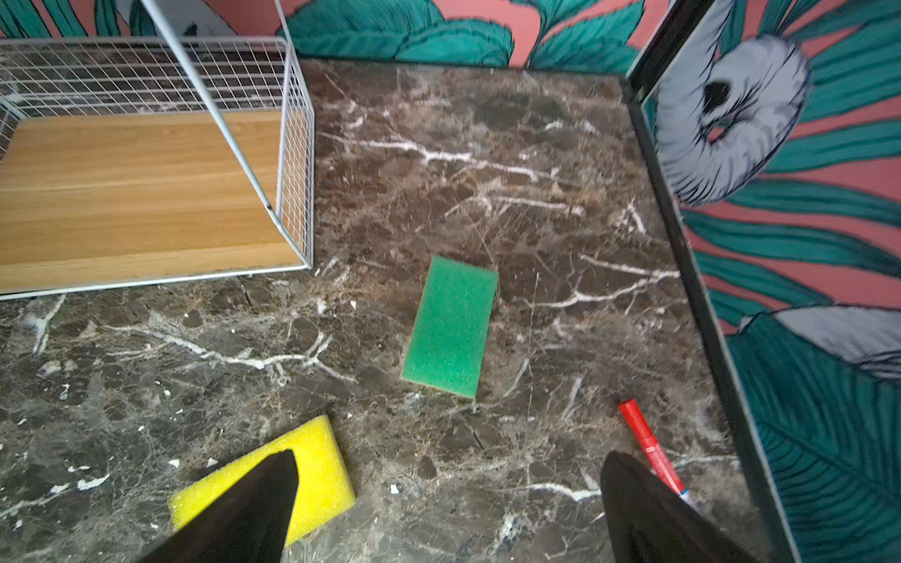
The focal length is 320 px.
### Name the side of the red pen located at (648,446) where the green sponge located at (451,326) is, left or right.
Left.

### If a robot correctly reported which side of the green sponge located at (451,326) the red pen located at (648,446) is on, what did it report, right or left?
Right.

### Ranked by vertical place in the image, with rank 1 nearest the top edge, which of the green sponge located at (451,326) or the red pen located at (648,446) has the higher-numbered rank?
The red pen.

